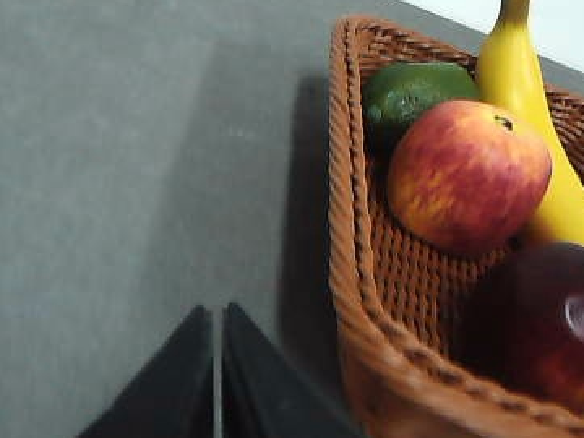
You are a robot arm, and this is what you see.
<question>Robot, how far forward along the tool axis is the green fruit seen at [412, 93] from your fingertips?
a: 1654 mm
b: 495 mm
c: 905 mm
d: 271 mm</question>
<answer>d</answer>
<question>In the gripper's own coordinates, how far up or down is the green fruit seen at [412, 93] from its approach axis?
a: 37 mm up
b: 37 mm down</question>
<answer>b</answer>
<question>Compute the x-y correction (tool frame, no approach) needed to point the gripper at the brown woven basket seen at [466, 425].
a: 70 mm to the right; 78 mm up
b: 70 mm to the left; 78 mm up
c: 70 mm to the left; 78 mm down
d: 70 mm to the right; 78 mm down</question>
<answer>d</answer>
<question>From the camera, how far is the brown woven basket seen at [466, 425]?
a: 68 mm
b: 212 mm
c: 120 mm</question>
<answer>b</answer>
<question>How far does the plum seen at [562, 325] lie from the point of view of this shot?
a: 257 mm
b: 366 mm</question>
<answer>a</answer>
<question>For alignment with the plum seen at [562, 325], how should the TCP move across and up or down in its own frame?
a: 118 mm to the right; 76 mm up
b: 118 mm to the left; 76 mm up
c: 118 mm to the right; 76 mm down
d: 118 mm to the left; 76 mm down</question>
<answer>c</answer>
